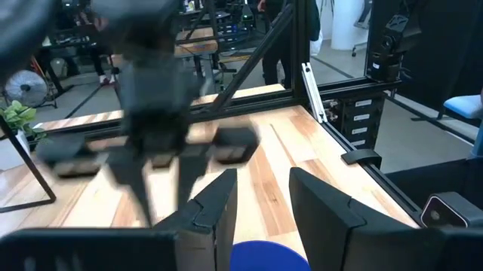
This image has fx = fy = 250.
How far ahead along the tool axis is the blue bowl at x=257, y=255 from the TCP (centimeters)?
10.2 centimeters
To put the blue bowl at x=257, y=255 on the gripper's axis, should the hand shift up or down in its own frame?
down
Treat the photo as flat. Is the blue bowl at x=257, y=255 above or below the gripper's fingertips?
below
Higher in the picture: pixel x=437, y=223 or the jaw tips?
the jaw tips
